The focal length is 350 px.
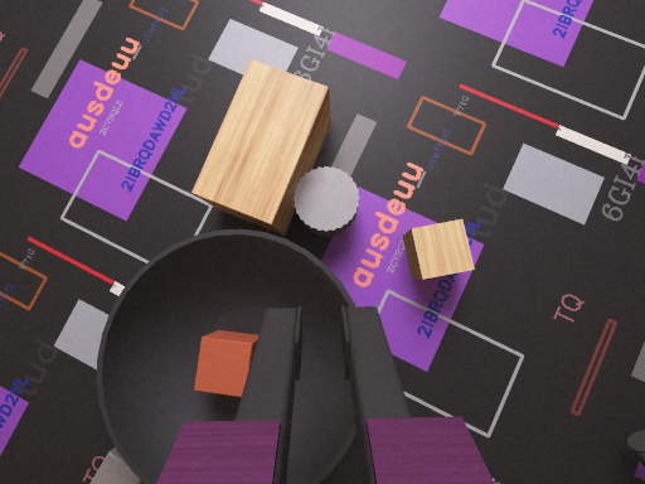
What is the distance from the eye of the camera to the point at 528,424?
0.725 ft

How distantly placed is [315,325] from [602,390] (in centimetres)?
18.4

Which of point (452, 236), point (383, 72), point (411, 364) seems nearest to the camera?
point (452, 236)

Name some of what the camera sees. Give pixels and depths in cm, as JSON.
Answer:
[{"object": "cap", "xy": [326, 201], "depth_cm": 21.5}, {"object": "bowl", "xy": [226, 300], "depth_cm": 23.4}, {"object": "block", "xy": [224, 362], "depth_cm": 20.1}]

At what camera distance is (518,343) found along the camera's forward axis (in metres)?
0.226

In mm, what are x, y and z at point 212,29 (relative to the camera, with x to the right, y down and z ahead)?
(-81, -157, 262)

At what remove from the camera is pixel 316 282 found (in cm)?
21.4

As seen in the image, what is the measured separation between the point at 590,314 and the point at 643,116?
0.455 ft

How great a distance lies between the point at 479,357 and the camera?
0.227 metres

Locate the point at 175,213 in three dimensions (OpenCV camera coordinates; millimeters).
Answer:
(-103, -20, 248)

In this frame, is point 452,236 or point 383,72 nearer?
point 452,236

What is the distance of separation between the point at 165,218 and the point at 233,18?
15.6cm

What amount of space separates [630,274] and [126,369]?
31.8 cm

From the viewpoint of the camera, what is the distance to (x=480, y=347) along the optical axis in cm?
22.7

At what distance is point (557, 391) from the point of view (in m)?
0.222

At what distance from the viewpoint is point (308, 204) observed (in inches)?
8.49

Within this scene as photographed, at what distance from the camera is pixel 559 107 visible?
242 mm
